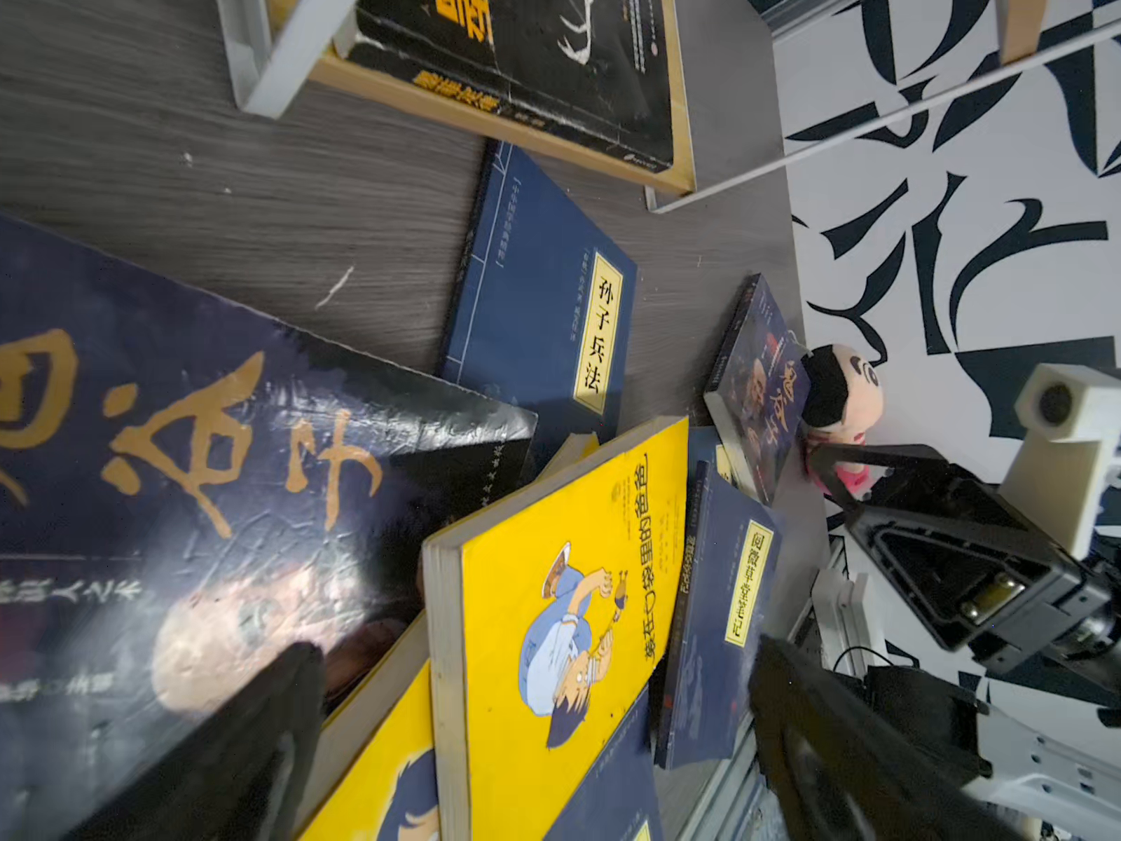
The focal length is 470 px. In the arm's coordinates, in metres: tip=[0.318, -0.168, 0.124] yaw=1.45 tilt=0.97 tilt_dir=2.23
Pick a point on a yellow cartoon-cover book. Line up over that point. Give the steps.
Yellow cartoon-cover book: pixel (384, 801)
Spot straight below the gripper: (334, 596)
Offset right in the image ≈ 0.012 m
Offset up in the image ≈ -0.057 m
Image right, in the arm's axes = (cos(yaw), sin(yaw)) = (cos(1.45), sin(1.45)) = (0.121, 0.993)
Image up, in the arm's axes = (-sin(yaw), cos(yaw)) = (-0.993, 0.121)
Move = offset right · image right + offset up · image up = 0.012 · (0.121, 0.993) + (-0.057) · (-0.993, 0.121) = (0.058, 0.005) m
Target = tip + move = (0.318, -0.168) + (0.058, 0.005) = (0.376, -0.163) m
Distance to move = √(0.058² + 0.005²) = 0.058 m
Lined up before moving (within 0.02 m)? 0.058 ≥ 0.02, so no
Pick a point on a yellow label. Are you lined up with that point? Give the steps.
Yellow label: pixel (604, 293)
Spot straight below the gripper: (334, 596)
Offset right in the image ≈ 0.165 m
Offset up in the image ≈ 0.146 m
Image right, in the arm's axes = (cos(yaw), sin(yaw)) = (cos(1.45), sin(1.45)) = (0.121, 0.993)
Image up, in the arm's axes = (-sin(yaw), cos(yaw)) = (-0.993, 0.121)
Move = offset right · image right + offset up · image up = 0.165 · (0.121, 0.993) + 0.146 · (-0.993, 0.121) = (-0.125, 0.182) m
Target = tip + move = (0.318, -0.168) + (-0.125, 0.182) = (0.193, 0.014) m
Distance to move = √((-0.125)² + 0.182²) = 0.221 m
Lined up (within 0.02 m)? 0.221 ≥ 0.02, so no
